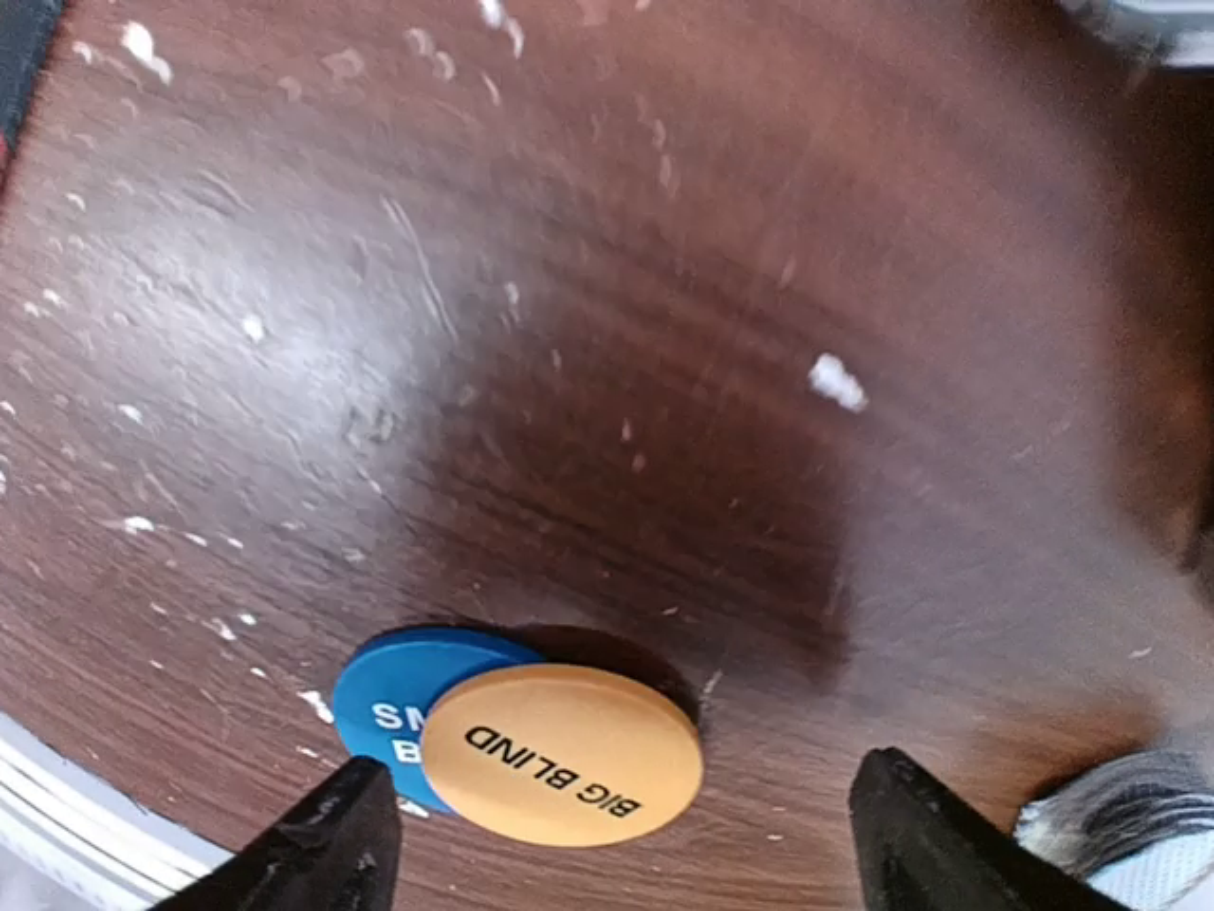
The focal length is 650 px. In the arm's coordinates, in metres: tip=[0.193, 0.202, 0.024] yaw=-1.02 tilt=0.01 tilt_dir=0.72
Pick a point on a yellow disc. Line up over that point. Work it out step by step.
Yellow disc: pixel (551, 754)
Spot straight below the gripper: (627, 765)
Gap right in the picture ≈ -0.012 m
Gap up in the picture ≈ 0.003 m
Picture right, in the arm's axes = (cos(yaw), sin(yaw)) = (cos(-1.02), sin(-1.02)) = (0.523, -0.852)
Picture up, in the arm's axes = (-sin(yaw), cos(yaw)) = (0.852, 0.523)
Move = gap right × picture right + gap up × picture up = -0.012 × (0.523, -0.852) + 0.003 × (0.852, 0.523) = (-0.004, 0.012) m
New position = tip + move = (0.193, 0.202) + (-0.004, 0.012) = (0.189, 0.214) m
Length of the move = √((-0.004)² + 0.012²) = 0.013 m
Lined up already (within 0.02 m)? 0.013 < 0.02, so yes
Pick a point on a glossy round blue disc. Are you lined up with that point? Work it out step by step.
Glossy round blue disc: pixel (399, 674)
Spot straight below the gripper: (627, 765)
Gap right in the picture ≈ -0.037 m
Gap up in the picture ≈ 0.017 m
Picture right, in the arm's axes = (cos(yaw), sin(yaw)) = (cos(-1.02), sin(-1.02)) = (0.523, -0.852)
Picture up, in the arm's axes = (-sin(yaw), cos(yaw)) = (0.852, 0.523)
Move = gap right × picture right + gap up × picture up = -0.037 × (0.523, -0.852) + 0.017 × (0.852, 0.523) = (-0.005, 0.040) m
New position = tip + move = (0.193, 0.202) + (-0.005, 0.040) = (0.188, 0.242) m
Length of the move = √((-0.005)² + 0.040²) = 0.040 m
Lined up (within 0.02 m)? 0.040 ≥ 0.02, so no
